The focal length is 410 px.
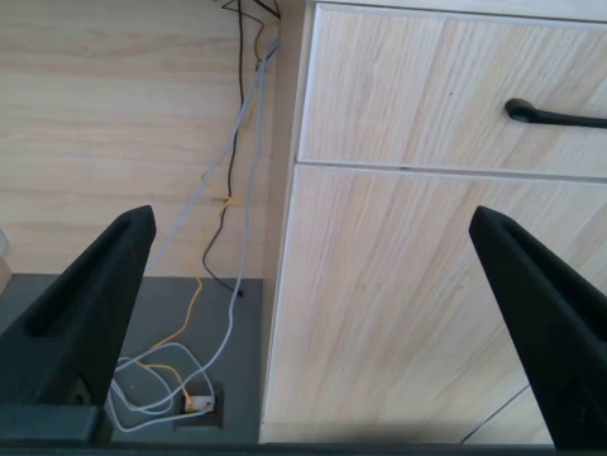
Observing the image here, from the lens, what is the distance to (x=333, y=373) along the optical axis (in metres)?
0.65

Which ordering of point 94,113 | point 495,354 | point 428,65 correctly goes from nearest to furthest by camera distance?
point 428,65
point 495,354
point 94,113

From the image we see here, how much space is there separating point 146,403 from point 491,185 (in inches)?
35.47

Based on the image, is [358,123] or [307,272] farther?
[307,272]

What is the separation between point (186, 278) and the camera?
1.18 m

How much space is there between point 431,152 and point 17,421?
1.151ft

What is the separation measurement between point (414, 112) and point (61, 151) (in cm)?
82.2

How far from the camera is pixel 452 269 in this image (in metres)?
0.48

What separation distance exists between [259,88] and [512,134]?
51.7 cm

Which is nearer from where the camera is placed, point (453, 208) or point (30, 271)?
point (453, 208)

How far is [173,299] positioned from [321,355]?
65.5 centimetres

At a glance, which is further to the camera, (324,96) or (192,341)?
(192,341)

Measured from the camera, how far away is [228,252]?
1.12 metres

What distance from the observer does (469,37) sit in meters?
0.30

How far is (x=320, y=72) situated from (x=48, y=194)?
0.90 meters

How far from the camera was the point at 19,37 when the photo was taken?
725 mm

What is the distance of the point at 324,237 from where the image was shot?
426 millimetres

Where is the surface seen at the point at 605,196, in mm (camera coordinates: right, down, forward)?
(268, -27, 396)

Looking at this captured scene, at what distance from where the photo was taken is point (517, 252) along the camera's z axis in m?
0.11

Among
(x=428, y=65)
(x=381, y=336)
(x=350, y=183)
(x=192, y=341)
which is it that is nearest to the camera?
(x=428, y=65)

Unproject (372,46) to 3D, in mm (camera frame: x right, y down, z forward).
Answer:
(45, -121, 295)

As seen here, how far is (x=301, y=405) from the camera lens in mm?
721

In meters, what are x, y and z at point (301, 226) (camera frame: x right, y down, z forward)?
(-0.004, 0.001, 0.412)
